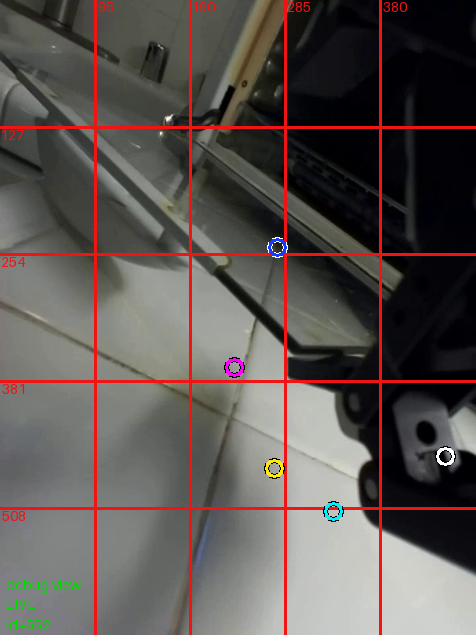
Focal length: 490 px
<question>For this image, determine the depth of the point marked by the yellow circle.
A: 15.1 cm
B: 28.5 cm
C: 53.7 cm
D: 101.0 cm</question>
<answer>A</answer>
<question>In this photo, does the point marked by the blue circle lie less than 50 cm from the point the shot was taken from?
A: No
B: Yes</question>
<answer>B</answer>
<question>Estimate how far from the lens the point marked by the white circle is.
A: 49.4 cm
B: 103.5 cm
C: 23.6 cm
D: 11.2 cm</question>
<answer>D</answer>
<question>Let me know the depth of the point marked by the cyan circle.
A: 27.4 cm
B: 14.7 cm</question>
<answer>B</answer>
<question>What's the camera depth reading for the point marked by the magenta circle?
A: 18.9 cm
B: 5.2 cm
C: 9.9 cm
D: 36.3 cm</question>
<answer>A</answer>
